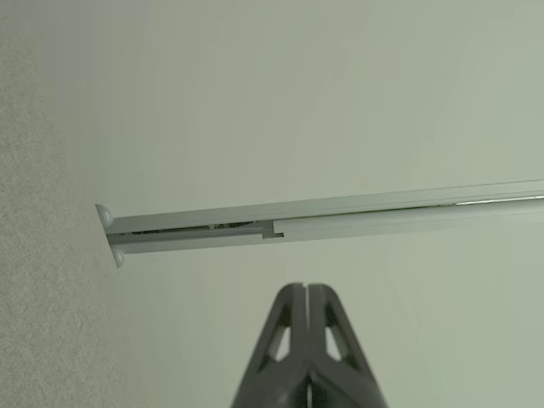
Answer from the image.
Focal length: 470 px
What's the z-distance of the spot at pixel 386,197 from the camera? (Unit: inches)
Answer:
30.3 inches
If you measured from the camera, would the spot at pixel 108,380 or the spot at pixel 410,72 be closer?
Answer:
the spot at pixel 108,380
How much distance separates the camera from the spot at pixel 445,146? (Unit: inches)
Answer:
28.9 inches
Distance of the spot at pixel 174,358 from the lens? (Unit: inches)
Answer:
35.3 inches
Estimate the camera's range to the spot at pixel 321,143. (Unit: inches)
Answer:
28.9 inches
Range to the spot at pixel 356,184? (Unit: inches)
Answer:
30.0 inches
